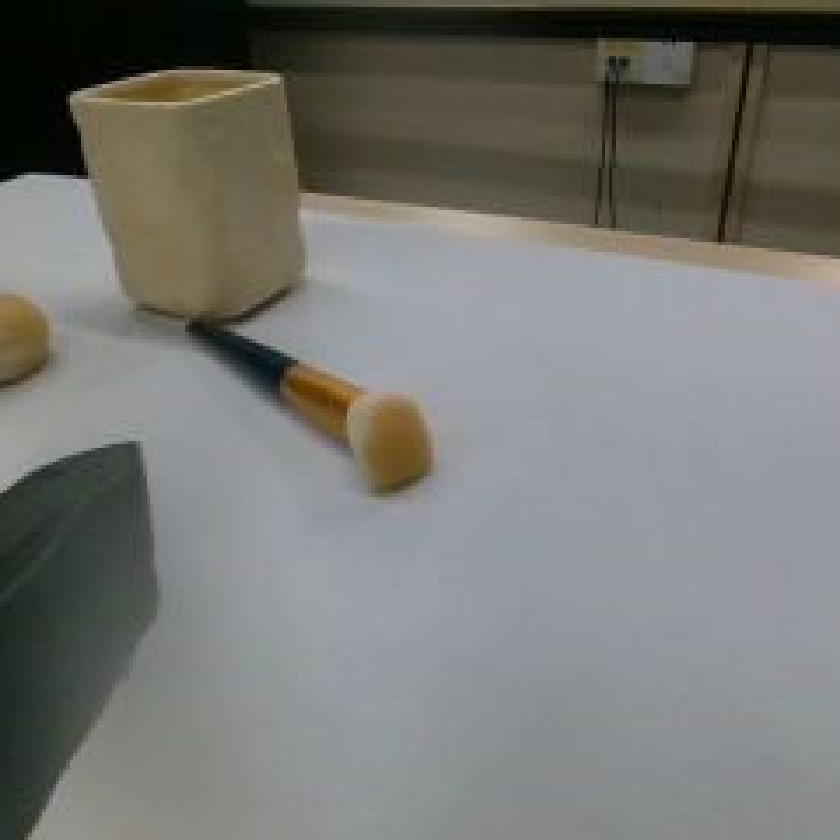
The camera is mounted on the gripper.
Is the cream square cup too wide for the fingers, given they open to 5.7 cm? Yes
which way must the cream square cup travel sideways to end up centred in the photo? right
